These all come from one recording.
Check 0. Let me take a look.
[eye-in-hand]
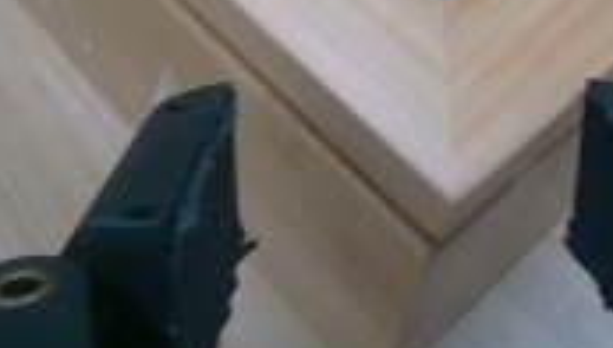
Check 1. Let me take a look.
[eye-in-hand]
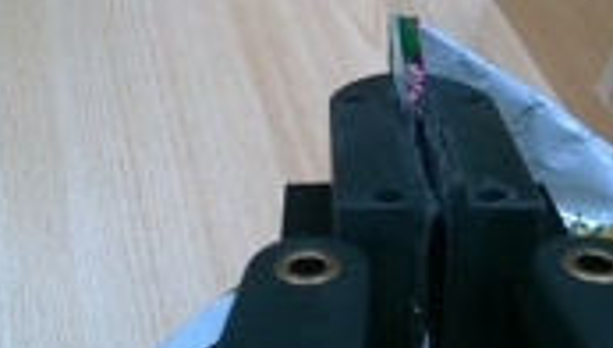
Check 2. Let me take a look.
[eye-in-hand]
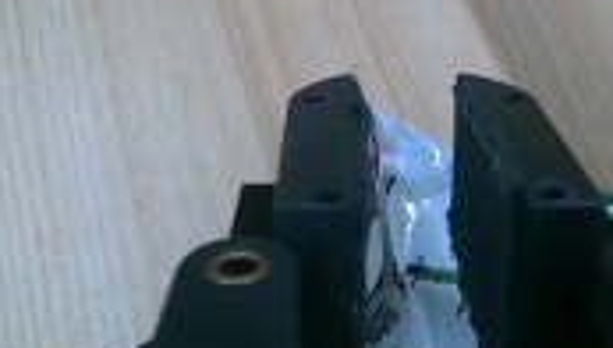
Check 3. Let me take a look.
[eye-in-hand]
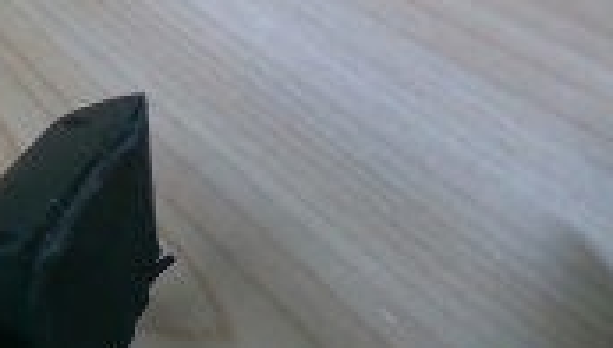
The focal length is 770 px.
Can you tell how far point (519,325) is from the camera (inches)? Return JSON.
{"value_in": 4.3}
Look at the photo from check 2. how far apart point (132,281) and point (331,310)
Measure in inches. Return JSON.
{"value_in": 2.9}
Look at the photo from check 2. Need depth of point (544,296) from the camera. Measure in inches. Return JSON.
{"value_in": 2.9}
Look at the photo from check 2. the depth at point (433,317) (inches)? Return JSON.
{"value_in": 5.0}
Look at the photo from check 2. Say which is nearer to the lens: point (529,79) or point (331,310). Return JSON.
{"value": "point (331,310)"}
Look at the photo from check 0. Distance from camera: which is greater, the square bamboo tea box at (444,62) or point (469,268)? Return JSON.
{"value": "point (469,268)"}
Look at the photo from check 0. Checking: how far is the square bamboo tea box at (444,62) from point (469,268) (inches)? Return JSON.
{"value_in": 1.9}
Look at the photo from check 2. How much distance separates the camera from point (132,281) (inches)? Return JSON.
{"value_in": 5.5}
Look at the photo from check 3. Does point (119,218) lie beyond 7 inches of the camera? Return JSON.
{"value": false}
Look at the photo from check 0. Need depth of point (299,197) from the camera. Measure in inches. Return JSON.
{"value_in": 4.7}
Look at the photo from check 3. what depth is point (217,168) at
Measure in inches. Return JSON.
{"value_in": 4.7}
